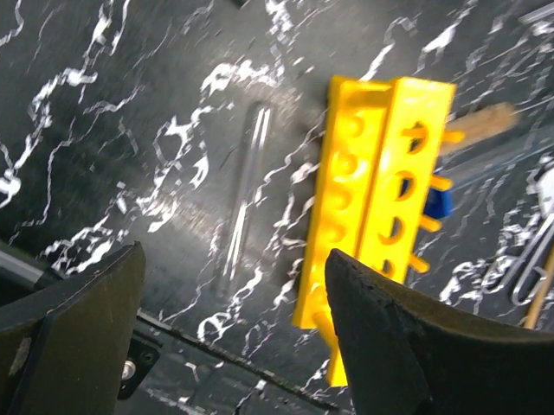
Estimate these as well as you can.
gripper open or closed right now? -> open
Could you work out the distance between the point at column 176, row 111 and the yellow tube rack at column 371, row 199? [cm] -> approx 16.1 cm
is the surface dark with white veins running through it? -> yes
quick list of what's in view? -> yellow rack with holes, clear thin tube, gripper fingers, wooden-handled item, something blue, bent metal wire
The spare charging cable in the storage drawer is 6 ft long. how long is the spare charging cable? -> 6 ft
What depth does the camera see the yellow tube rack at column 371, row 199 at? [cm] -> Close to 25.5 cm.
